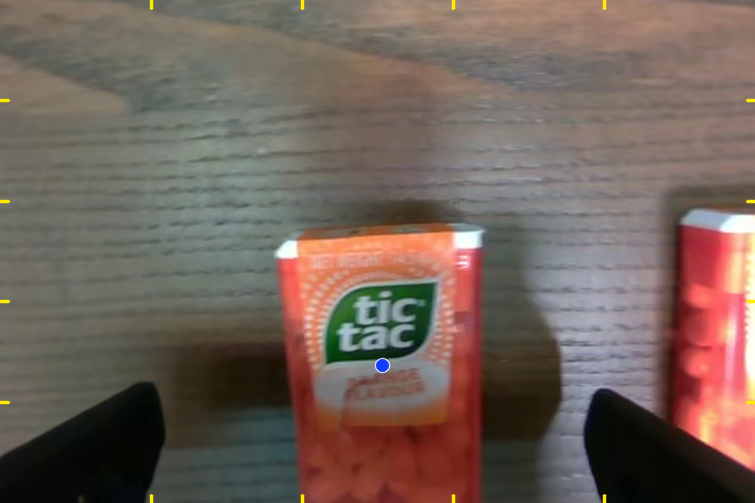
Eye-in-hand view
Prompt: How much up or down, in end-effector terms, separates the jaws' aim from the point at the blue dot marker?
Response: 0.6 inches up

